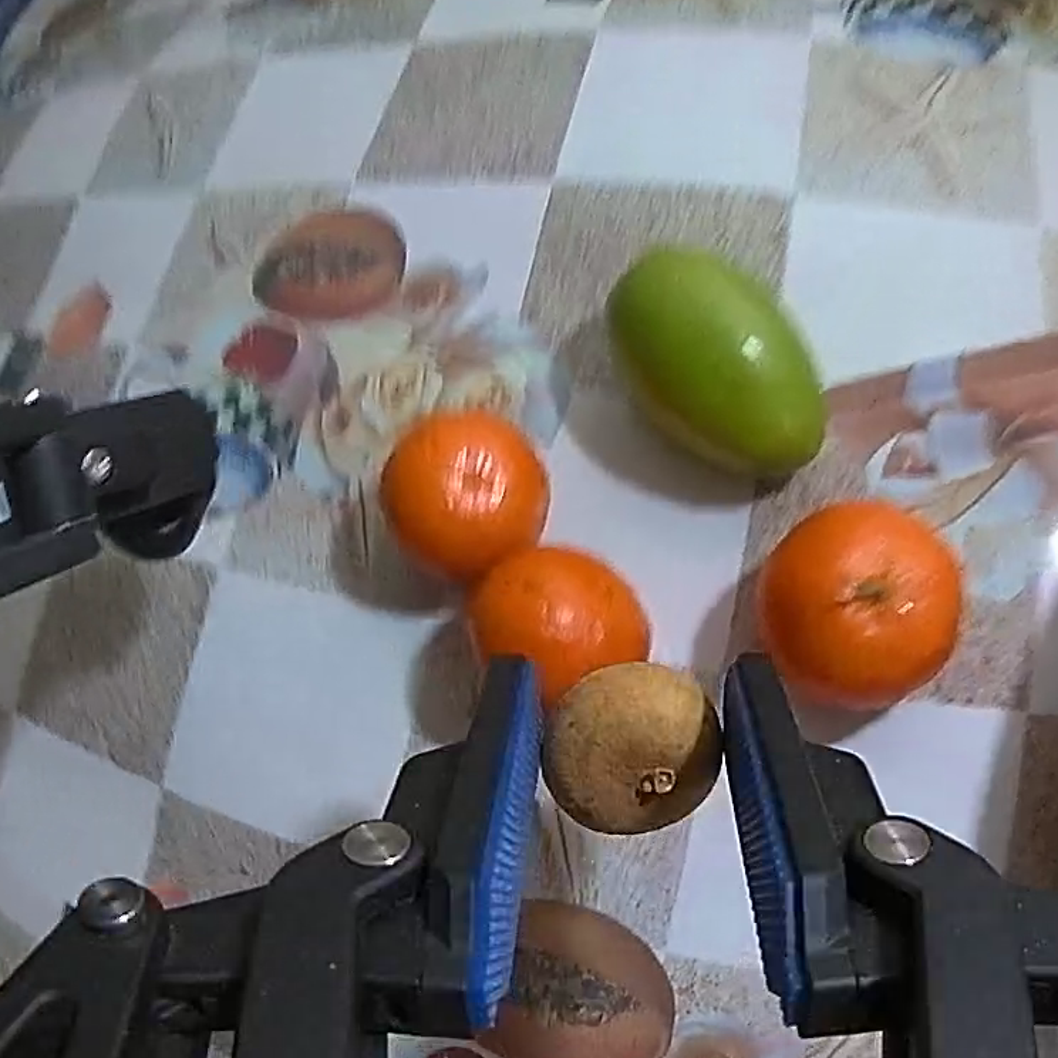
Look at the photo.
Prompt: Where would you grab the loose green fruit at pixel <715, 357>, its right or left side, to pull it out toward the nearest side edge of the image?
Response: right

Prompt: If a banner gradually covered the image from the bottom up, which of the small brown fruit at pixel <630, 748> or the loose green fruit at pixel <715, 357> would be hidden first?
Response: the small brown fruit

